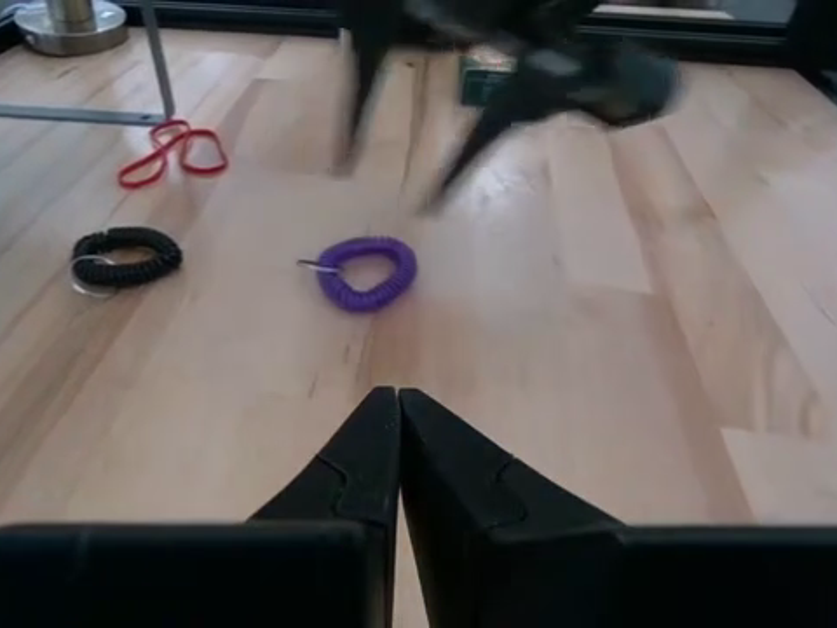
- A bar sliding in from the left side of the image would reach which one last, the black coil located at [108, 276] or the purple coil located at [372, 299]?
- The purple coil.
- If a cursor that belongs on the black coil located at [108, 276] sat on the purple coil located at [372, 299] instead, which way would it be off, left or right?
- Right.
